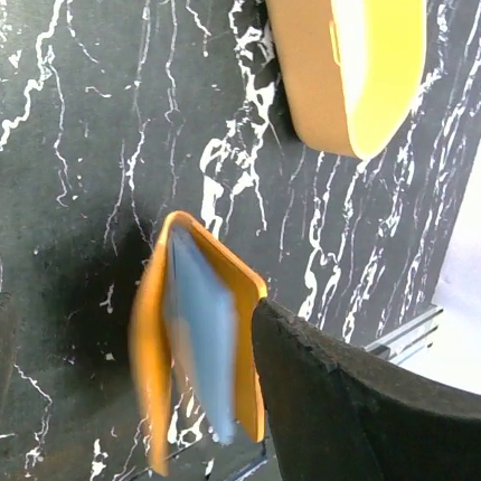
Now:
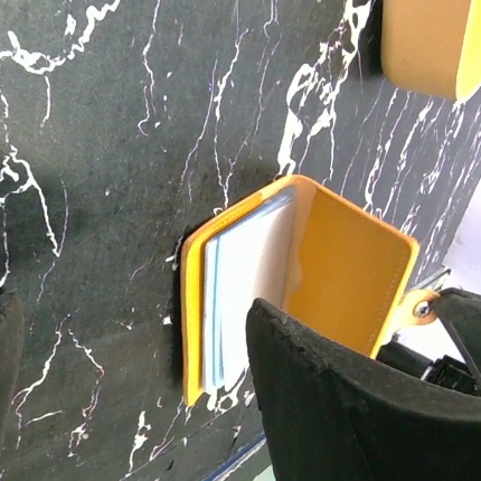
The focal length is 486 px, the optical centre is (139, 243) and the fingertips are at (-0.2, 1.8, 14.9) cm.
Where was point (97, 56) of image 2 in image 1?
[15, 153]
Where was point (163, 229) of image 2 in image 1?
[93, 279]
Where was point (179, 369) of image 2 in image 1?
[132, 400]
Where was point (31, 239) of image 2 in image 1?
out of view
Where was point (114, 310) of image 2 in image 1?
[55, 346]
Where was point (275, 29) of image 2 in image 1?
[177, 116]
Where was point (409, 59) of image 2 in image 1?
[312, 127]
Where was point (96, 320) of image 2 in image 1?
[39, 355]
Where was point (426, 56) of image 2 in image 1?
[323, 125]
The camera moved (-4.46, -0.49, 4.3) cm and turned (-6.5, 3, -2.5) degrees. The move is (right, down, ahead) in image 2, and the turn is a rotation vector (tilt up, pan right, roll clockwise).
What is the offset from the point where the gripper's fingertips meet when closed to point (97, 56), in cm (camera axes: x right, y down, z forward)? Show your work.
Match in image 1: (15, 153)
Lens distortion: small
Corrected for the turn = (15, 153) rotated by (6.5, -3, 2.5) degrees = (-11, 86)
Shift in x = -11 - 97 = -108 px
Pixels from centre = -11 - 139 = -150 px
Depth = (focal length * move right - pixels from centre * move ahead) / shift = (486 * (-4.46) - (-150) * 4.3) / (-108) = (-2167.56 - (-645)) / (-108) = -1522.56 / (-108) = 14.1 cm
Right of the camera = (x - centre x) * depth / focal length = (97 - 139) * 14.1 / 486 = -1.2 cm
Down from the camera = (y - centre y) * depth / focal length = (56 - 243) * 14.1 / 486 = -5.4 cm
From the fingertips = (right, down, depth) - fingertips = (-1.2, -5.4, 14.1) - (-0.2, 1.8, 14.9) = (-1.0, -7.2, -0.8) cm
Between the fingers? no
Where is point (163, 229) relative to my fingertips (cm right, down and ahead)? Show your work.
Match in image 1: (93, 279)
Lens distortion: small
Corrected for the turn = (93, 279) rotated by (6.5, -3, 2.5) degrees = (67, 221)
Shift in x = 67 - 163 = -96 px
Pixels from centre = 67 - 139 = -72 px
Depth = (focal length * move right - pixels from centre * move ahead) / shift = (486 * (-4.46) - (-72) * 4.3) / (-96) = (-2167.56 - (-309.6)) / (-96) = -1857.96 / (-96) = 19.4 cm
Right of the camera = (x - centre x) * depth / focal length = (163 - 139) * 19.4 / 486 = 1.0 cm
Down from the camera = (y - centre y) * depth / focal length = (229 - 243) * 19.4 / 486 = -0.6 cm
From the fingertips = (right, down, depth) - fingertips = (1.0, -0.6, 19.4) - (-0.2, 1.8, 14.9) = (1.2, -2.4, 4.5) cm
Between the fingers? no
